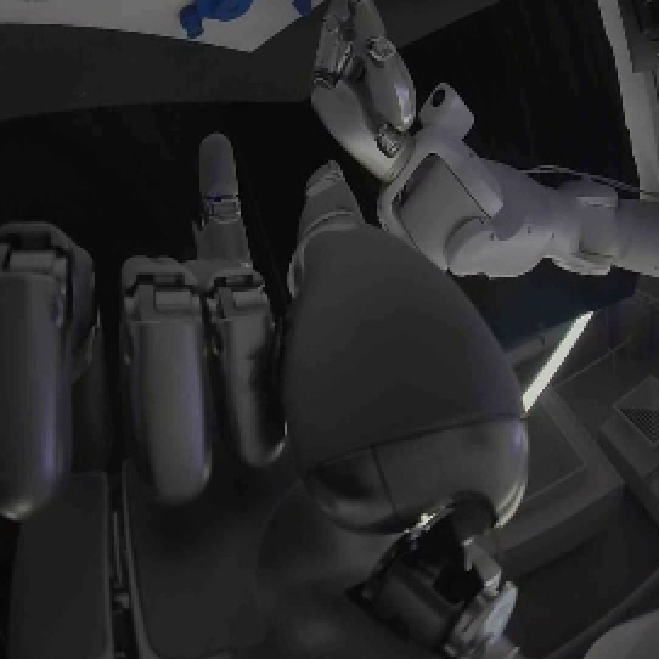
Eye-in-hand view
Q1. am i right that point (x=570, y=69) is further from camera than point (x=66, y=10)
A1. yep

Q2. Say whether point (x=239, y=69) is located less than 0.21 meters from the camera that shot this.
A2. nope

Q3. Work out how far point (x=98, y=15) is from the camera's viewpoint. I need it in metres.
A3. 0.153

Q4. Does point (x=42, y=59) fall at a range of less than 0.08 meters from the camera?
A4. nope

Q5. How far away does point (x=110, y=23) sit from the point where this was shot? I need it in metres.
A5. 0.169

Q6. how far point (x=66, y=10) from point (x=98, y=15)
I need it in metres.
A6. 0.029

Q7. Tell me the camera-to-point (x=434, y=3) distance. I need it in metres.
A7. 0.430

